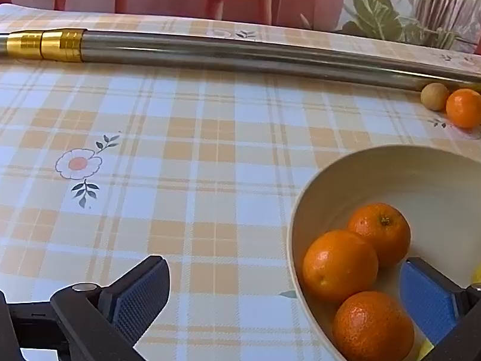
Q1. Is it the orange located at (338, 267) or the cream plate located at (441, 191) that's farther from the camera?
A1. The cream plate.

